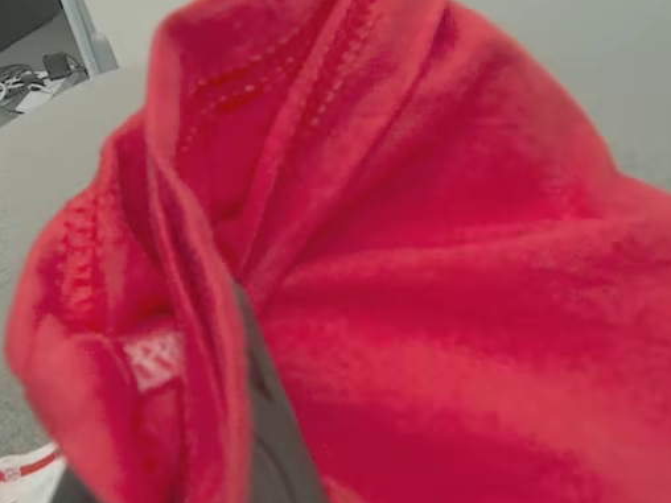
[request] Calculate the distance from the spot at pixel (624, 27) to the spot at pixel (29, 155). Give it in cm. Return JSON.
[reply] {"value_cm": 55.0}
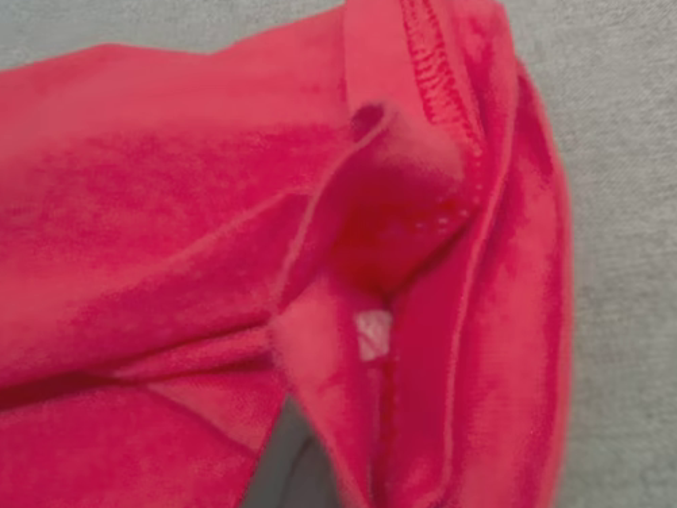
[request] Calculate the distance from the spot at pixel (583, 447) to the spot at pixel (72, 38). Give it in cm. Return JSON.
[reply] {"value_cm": 18.8}
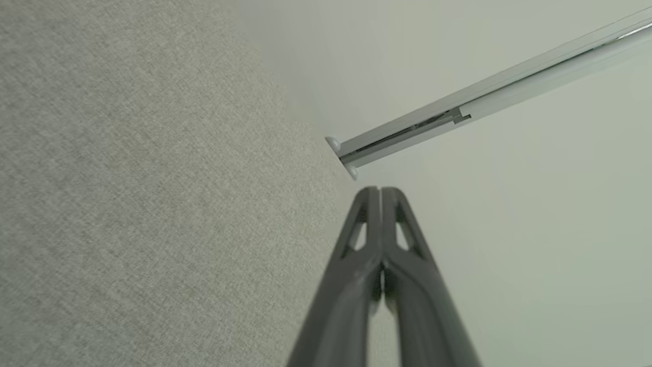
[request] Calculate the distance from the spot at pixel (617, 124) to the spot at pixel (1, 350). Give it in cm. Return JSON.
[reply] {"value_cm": 88.7}
